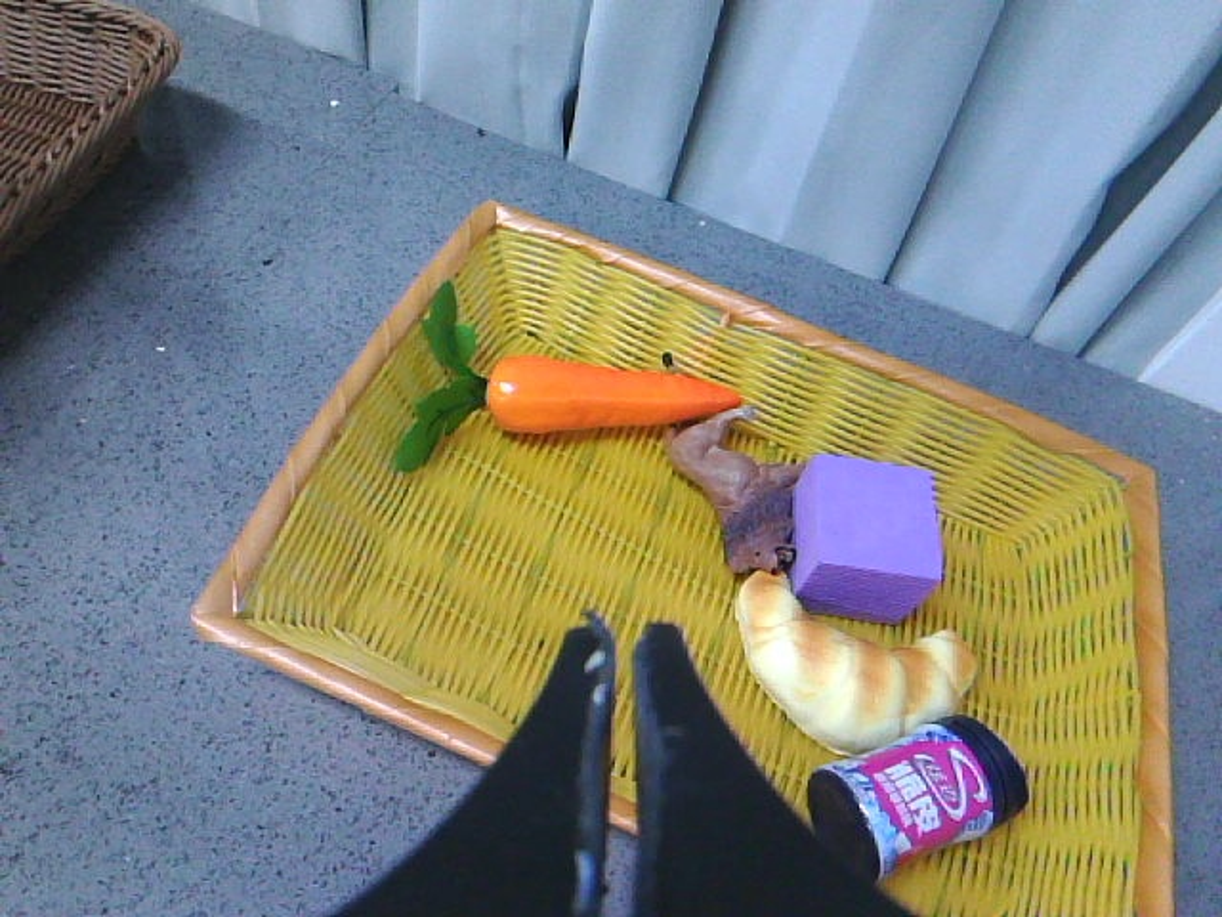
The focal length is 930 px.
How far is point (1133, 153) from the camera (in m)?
0.528
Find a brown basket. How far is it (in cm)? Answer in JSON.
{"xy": [83, 65], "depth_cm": 57.1}
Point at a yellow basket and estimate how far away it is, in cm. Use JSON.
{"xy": [422, 593], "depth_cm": 43.7}
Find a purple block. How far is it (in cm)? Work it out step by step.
Position in the image: (867, 539)
Edges: (864, 617), (871, 460)
Span in pixels = sqrt((871 - 864)^2 + (617 - 460)^2) = 157 px
True span ≈ 7.7 cm
Depth = focal length * true span / span in pixels = 930 * 7.7 / 157 = 45.6 cm
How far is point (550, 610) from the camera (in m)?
0.449
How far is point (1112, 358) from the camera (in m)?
0.641
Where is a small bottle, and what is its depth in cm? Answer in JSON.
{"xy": [940, 788], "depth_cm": 38.2}
